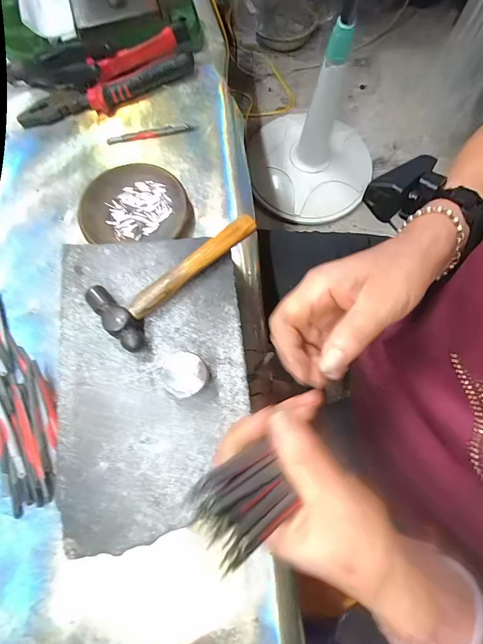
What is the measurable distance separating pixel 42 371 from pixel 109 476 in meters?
0.138

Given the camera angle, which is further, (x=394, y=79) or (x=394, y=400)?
(x=394, y=79)

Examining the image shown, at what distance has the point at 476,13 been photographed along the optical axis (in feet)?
2.760

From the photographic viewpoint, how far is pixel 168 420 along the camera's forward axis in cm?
26.6

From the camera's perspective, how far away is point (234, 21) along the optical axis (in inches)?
41.02

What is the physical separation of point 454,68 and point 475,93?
0.496 feet

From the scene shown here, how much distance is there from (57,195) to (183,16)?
0.944ft

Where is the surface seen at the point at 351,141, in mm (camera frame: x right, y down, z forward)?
(327, -537, 1009)

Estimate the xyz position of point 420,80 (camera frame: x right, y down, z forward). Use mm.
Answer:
(534, -722, 1013)

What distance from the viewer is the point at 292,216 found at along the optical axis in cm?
95.7

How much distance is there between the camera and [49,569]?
288mm

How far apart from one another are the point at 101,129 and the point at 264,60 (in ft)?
3.128

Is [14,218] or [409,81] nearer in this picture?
[14,218]

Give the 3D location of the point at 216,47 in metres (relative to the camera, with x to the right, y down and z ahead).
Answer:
(-0.034, -0.382, 0.472)

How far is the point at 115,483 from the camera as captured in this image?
0.833 feet

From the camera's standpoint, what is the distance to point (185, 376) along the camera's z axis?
10.08 inches

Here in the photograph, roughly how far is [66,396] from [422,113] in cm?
119.5

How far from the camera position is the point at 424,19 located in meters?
1.250

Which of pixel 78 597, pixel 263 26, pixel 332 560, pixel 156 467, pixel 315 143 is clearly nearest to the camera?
pixel 332 560

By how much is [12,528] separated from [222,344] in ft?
0.813

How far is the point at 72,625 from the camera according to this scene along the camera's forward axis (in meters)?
0.279

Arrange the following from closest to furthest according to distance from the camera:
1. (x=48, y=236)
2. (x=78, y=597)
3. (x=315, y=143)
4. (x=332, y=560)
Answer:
1. (x=332, y=560)
2. (x=78, y=597)
3. (x=48, y=236)
4. (x=315, y=143)

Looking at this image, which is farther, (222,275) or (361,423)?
(361,423)
